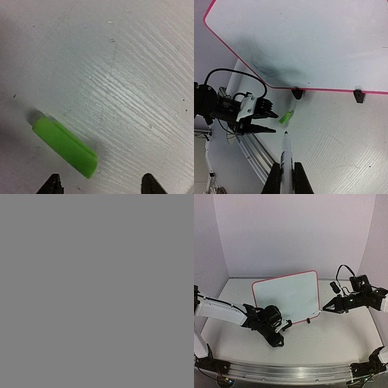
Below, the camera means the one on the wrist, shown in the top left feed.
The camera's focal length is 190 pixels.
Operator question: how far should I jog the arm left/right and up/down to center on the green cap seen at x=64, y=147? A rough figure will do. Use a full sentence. The sideways and vertical offset from the gripper's axis to the green cap seen at x=64, y=147 is 2 cm to the left and 1 cm up.
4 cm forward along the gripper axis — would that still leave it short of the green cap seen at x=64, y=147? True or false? false
